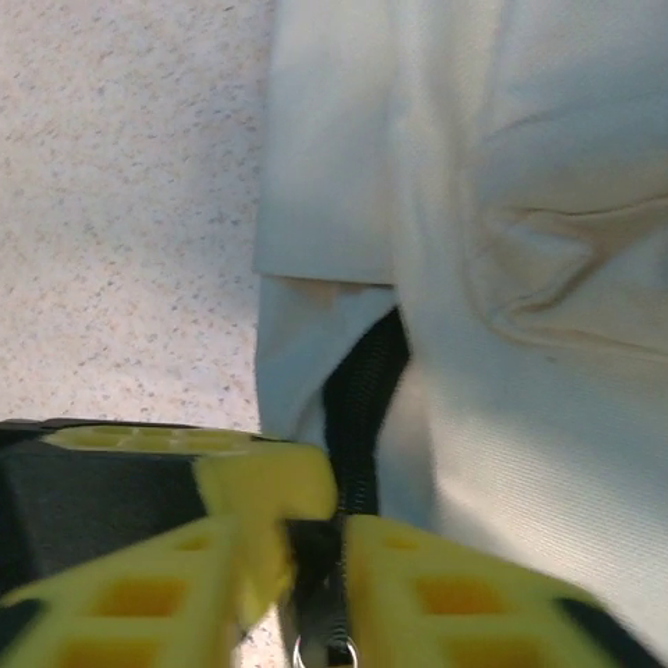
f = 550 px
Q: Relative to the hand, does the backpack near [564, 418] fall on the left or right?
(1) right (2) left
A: 1
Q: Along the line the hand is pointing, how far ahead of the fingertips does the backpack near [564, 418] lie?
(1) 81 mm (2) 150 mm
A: 1
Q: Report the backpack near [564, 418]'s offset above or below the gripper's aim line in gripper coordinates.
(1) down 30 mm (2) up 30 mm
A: 1
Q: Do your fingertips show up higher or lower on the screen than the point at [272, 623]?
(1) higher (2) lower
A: 1
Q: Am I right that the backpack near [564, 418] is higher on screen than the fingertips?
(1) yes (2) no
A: 1
